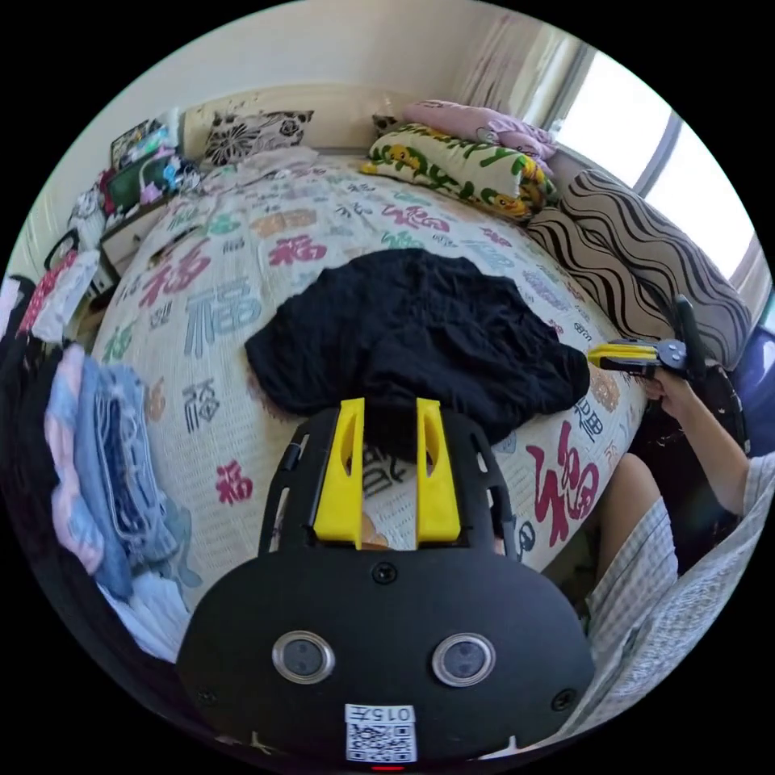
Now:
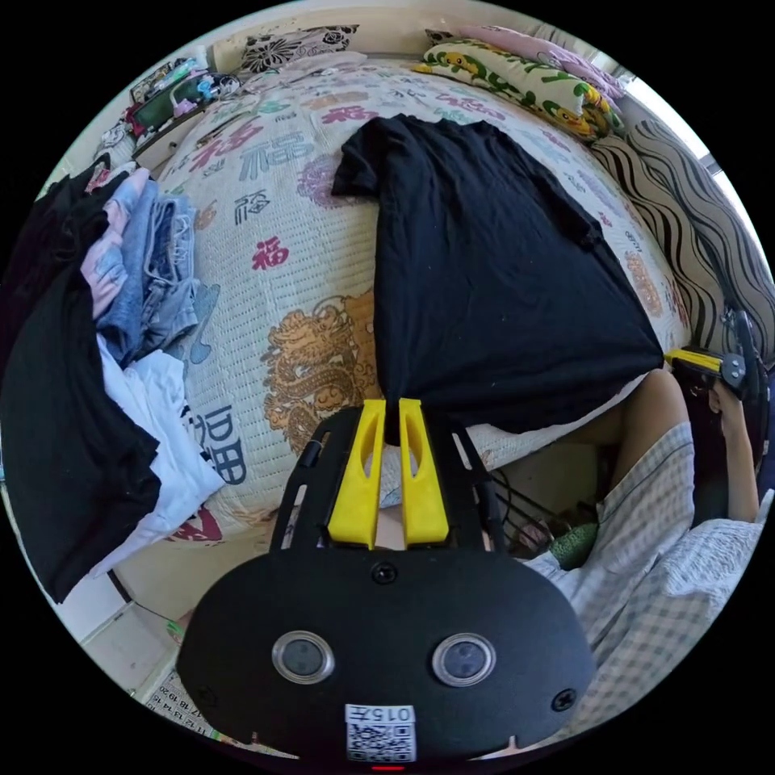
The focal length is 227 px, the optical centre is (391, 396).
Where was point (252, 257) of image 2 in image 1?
[215, 485]
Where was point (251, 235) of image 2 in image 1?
[208, 453]
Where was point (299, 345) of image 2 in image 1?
hidden
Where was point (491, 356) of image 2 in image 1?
hidden
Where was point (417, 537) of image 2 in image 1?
on the gripper
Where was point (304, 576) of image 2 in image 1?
on the gripper
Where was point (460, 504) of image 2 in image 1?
on the gripper
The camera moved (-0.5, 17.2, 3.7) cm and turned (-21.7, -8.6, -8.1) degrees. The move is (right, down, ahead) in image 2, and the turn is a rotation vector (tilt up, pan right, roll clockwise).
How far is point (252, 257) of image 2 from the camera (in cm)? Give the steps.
In image 1: (215, 485)
Lens distortion: too large to triangulate
Estimated depth ≈ 23.4 cm
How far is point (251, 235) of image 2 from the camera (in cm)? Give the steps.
In image 1: (208, 453)
Lens distortion: too large to triangulate
Estimated depth ≈ 23.4 cm
